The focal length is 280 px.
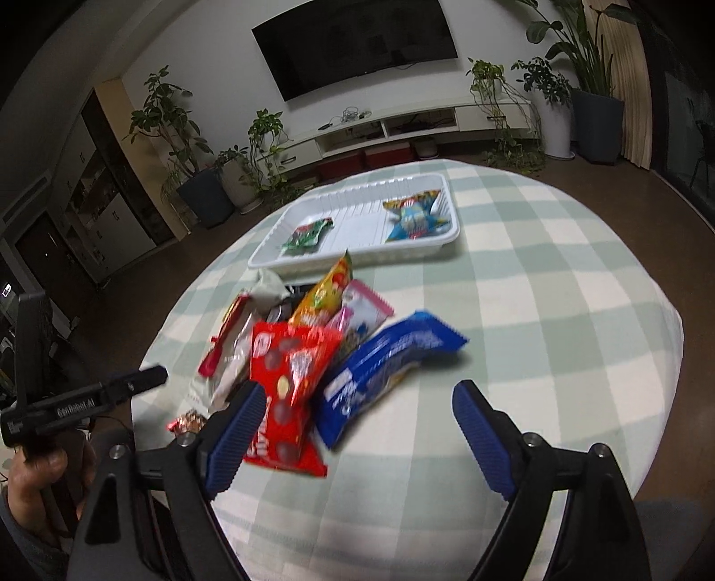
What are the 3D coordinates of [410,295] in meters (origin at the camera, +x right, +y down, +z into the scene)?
(0.051, -0.015, 0.267)

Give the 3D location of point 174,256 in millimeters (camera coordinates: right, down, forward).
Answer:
(-1825, -535, 2244)

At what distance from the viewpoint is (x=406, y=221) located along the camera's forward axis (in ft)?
0.965

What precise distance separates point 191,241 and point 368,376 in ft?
9.222

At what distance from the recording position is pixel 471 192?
372mm

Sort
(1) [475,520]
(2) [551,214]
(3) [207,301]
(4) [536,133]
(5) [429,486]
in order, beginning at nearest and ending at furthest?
(1) [475,520]
(5) [429,486]
(2) [551,214]
(3) [207,301]
(4) [536,133]

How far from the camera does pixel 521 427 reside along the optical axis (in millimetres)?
151

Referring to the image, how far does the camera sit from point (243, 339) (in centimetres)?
23.7

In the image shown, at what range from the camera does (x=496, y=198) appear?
0.342m

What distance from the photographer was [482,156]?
1.561 m

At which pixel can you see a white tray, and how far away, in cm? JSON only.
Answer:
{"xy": [357, 209], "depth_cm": 43.2}

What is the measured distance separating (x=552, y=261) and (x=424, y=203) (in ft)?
0.541

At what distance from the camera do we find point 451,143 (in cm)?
172.0

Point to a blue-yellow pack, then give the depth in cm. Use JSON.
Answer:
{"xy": [415, 214], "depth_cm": 29.1}

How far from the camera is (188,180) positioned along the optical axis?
6.167 ft

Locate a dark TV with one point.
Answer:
(357,43)

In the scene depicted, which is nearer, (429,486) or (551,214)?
(429,486)

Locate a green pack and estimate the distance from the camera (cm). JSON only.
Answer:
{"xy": [309, 235], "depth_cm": 38.6}

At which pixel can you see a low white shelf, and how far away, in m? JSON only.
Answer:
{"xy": [402, 127], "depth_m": 1.644}

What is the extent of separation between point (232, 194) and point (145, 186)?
46.48 inches

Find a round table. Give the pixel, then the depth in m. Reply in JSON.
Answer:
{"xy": [558, 291], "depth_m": 0.209}

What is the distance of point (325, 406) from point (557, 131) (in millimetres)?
2135
